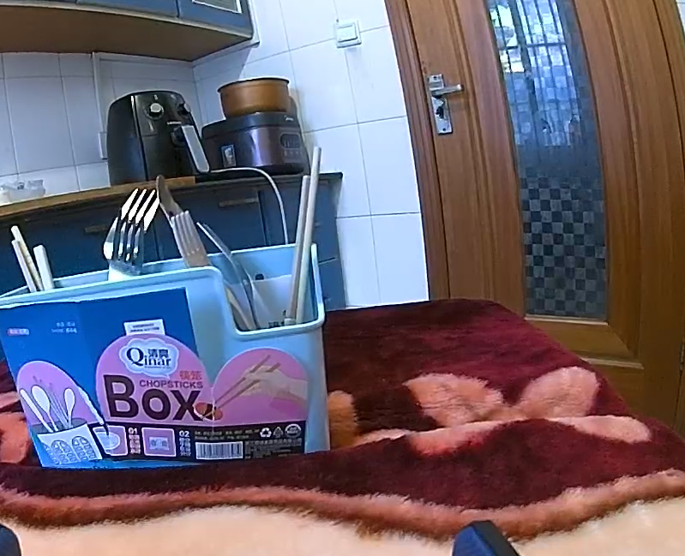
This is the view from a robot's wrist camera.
1. please estimate depth for pixel <465, 481>
Measure in inches.
9.2 inches
2. distance camera pixel <292, 168>
Measure in inches.
62.6 inches
3. Which is closer to where the photo was taken from, pixel <211, 493> or pixel <510, 191>?
pixel <211, 493>
4. Tell me the distance between the camera and pixel <442, 164>. Measure in inches.
60.2 inches
5. distance from camera to pixel <137, 334> in inches?
9.7 inches
6. Give me the depth of pixel <353, 529>. Measure in inches.
8.0 inches
